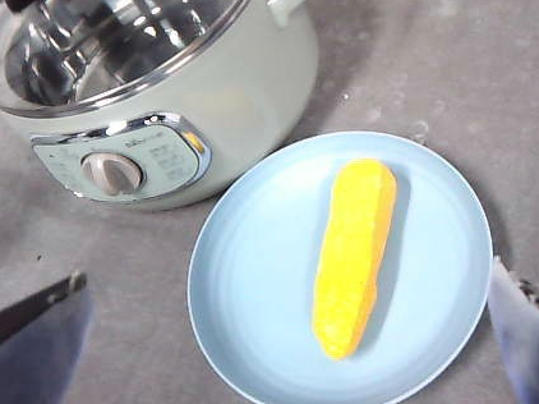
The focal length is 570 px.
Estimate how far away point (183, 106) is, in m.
0.372
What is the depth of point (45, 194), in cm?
52.7
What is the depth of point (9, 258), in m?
0.492
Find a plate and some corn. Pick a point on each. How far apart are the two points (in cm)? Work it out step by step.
Plate: at (248, 321), depth ≈ 38.4 cm
Corn: at (354, 256), depth ≈ 35.0 cm
Difference across the image ≈ 8.3 cm
Depth difference = 38.4 − 35.0 = 3.4 cm
Total distance = √(difference across the image² + depth difference²) = √(8.3² + 3.4²) = 9.0 cm
